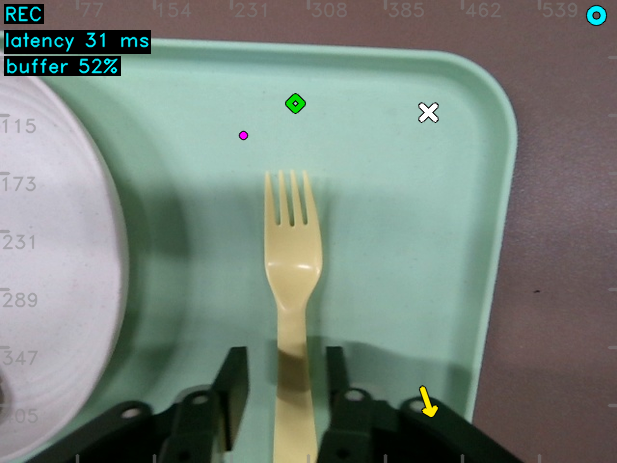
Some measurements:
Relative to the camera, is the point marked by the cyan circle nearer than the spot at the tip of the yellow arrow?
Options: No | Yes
No
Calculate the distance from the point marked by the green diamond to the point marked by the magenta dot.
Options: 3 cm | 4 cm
3 cm
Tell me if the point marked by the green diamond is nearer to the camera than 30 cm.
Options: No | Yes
Yes
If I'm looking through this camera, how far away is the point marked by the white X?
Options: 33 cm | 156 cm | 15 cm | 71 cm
15 cm
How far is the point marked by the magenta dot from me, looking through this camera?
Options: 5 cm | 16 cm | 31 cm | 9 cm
16 cm
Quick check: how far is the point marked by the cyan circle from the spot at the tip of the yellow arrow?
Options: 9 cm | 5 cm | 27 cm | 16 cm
16 cm
